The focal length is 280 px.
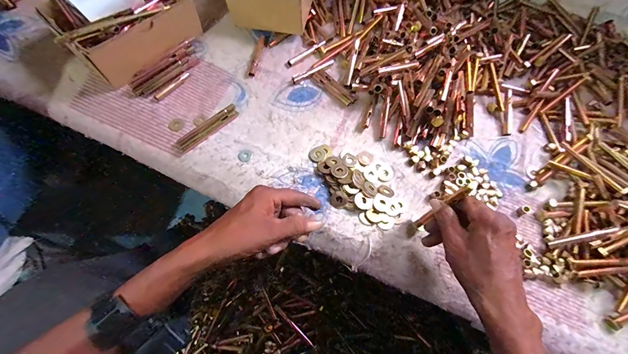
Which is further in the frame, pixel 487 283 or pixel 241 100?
pixel 241 100

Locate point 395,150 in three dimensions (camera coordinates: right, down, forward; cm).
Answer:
(13.2, -4.3, 45.3)

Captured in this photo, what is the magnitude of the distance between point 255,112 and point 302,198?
0.192 meters

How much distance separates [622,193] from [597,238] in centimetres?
7.7

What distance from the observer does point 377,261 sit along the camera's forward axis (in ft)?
1.244

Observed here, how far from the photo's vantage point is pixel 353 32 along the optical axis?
1.761ft

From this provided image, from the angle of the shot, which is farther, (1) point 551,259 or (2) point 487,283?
(1) point 551,259

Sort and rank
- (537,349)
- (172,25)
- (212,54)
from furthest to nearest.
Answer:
(212,54) → (172,25) → (537,349)

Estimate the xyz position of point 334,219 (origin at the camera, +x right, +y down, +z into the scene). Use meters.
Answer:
(0.029, 0.061, 0.398)

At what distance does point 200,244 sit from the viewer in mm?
281

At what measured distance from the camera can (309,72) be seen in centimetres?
48.9

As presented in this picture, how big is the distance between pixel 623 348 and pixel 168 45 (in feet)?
2.558

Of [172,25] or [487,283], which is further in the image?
[172,25]

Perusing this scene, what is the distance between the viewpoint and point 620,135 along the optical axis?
1.580 feet

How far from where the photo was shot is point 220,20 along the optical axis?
0.513 m

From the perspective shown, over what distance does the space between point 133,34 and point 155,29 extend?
35 mm

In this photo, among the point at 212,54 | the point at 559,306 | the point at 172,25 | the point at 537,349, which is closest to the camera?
the point at 537,349

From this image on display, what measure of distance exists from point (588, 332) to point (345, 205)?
350 millimetres

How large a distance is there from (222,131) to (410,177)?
0.305 metres

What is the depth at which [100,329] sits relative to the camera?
10.25 inches

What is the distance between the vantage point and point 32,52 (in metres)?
0.455

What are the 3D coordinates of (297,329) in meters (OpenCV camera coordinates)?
(-0.032, 0.291, 0.531)

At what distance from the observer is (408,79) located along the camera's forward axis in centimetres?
43.3
